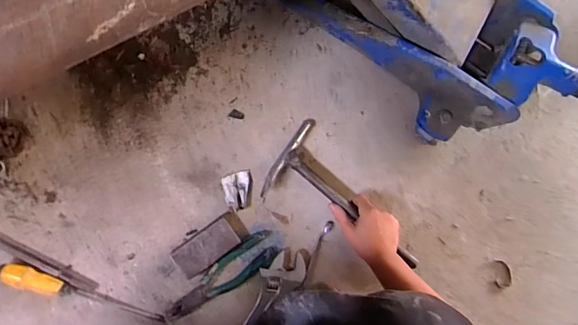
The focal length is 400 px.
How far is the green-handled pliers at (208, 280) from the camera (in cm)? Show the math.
Edges: (169, 320), (277, 234)
Physical size across the line of sight ≈ 23.6 cm
Size in pixels = sqrt((277 - 169)^2 + (320 - 234)^2) = 138 px
Depth = focal length * physical size / size in pixels = 400 * 23.6 / 138 = 68.4 cm
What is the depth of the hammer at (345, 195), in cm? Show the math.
Edges: (260, 191), (418, 264)
Physical size across the line of sight ≈ 30.6 cm
Size in pixels = sqrt((418 - 260)^2 + (264 - 191)^2) = 174 px
Depth = focal length * physical size / size in pixels = 400 * 30.6 / 174 = 70.3 cm
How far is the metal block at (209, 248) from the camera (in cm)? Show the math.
Edges: (178, 268), (241, 221)
Physical size across the line of sight ≈ 13.3 cm
Size in pixels = sqrt((241 - 178)^2 + (268 - 221)^2) = 79 px
Depth = focal length * physical size / size in pixels = 400 * 13.3 / 79 = 67.3 cm
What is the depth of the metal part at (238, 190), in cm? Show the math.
Edges: (237, 171), (237, 211)
Physical size across the line of sight ≈ 6.9 cm
Size in pixels = 211 - 171 = 40 px
Depth = focal length * physical size / size in pixels = 400 * 6.9 / 40 = 69.0 cm
